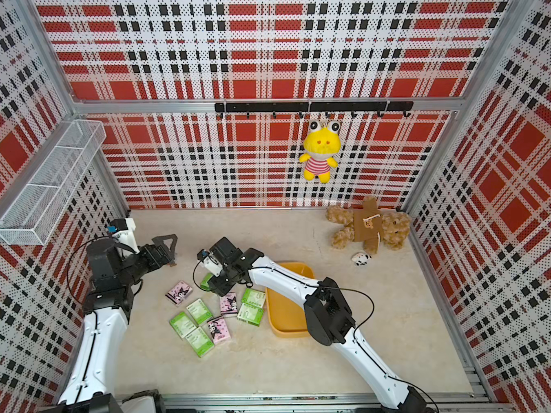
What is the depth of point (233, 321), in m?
0.929
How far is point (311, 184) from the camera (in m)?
1.221
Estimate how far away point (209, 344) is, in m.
0.861
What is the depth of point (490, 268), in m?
0.849
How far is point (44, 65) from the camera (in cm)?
80.4
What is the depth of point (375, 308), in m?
0.621
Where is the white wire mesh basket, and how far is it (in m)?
(31, 220), 0.696 m
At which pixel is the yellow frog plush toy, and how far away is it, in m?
(321, 144), 0.936 m
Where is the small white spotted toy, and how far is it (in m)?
(359, 259), 1.061 m
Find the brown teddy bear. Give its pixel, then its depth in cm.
(367, 224), 108.7 cm
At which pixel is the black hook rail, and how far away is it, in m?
(379, 107), 0.899 m
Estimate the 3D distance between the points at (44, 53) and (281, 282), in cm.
85.2
